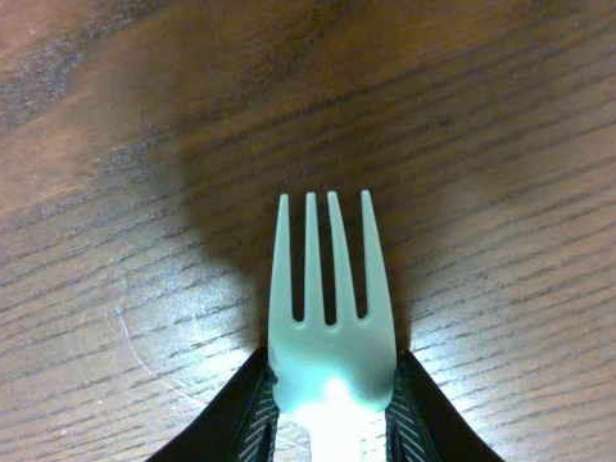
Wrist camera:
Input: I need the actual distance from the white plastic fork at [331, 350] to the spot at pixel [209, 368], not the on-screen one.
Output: ~3.2 centimeters
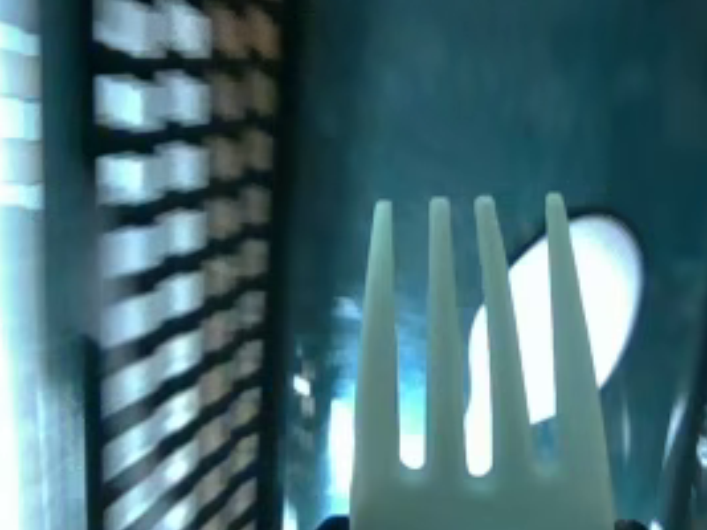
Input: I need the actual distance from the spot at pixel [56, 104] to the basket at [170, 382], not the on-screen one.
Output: ~6.1 centimeters
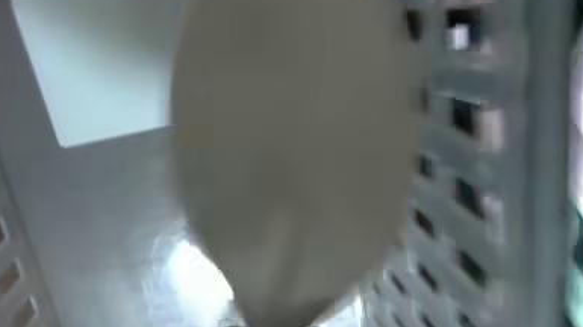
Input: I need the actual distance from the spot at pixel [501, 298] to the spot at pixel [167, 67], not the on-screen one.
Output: ~10.5 centimeters
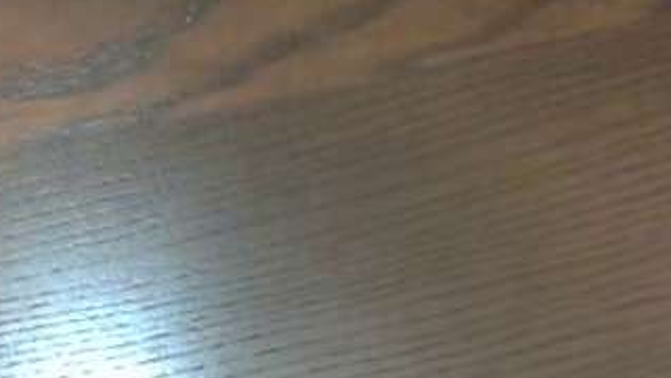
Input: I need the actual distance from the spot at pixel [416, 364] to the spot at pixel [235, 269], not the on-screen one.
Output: ~6.8 centimeters
